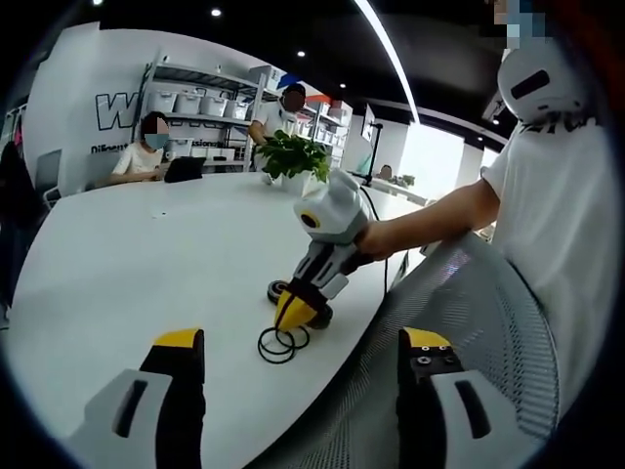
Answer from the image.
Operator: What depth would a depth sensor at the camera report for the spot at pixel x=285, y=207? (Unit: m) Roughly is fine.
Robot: 0.8 m
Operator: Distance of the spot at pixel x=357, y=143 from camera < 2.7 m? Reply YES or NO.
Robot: NO
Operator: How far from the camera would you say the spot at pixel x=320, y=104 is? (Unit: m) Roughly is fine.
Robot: 3.4 m
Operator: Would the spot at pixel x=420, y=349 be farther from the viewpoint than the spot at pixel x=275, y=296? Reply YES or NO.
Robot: NO
